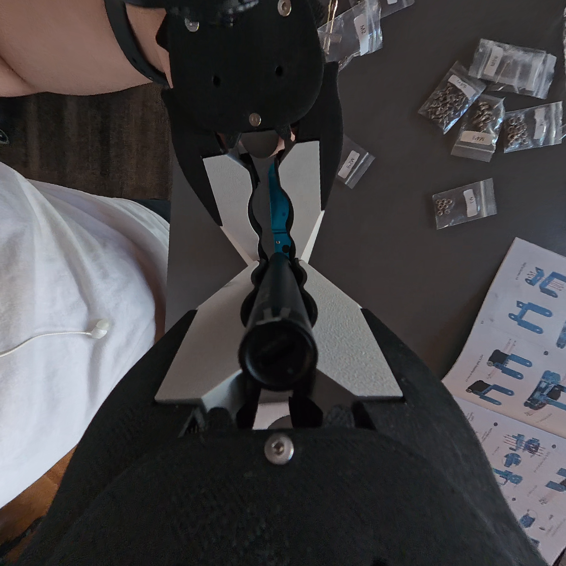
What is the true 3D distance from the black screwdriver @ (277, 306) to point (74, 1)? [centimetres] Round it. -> Roughly 26 cm in a straight line.
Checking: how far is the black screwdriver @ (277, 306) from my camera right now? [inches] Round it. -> Estimated at 3 in.
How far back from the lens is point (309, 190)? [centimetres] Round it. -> It's roughly 15 cm from the lens.
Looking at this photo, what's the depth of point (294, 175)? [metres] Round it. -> It's roughly 0.14 m from the lens.
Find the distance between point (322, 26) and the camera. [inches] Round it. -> Close to 9 in.
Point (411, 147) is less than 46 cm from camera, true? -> Yes
